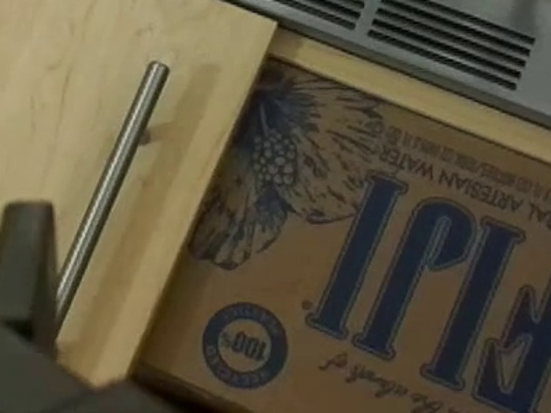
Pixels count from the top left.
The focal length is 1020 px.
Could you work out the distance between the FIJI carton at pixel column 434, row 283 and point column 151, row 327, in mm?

153 mm

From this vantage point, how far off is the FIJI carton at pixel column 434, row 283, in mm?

561 mm

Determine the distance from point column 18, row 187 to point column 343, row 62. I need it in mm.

193 mm

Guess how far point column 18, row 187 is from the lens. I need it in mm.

550 mm

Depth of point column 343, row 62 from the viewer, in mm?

573 mm

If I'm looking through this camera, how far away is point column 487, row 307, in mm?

560 mm

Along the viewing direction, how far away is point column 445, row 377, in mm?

556 mm

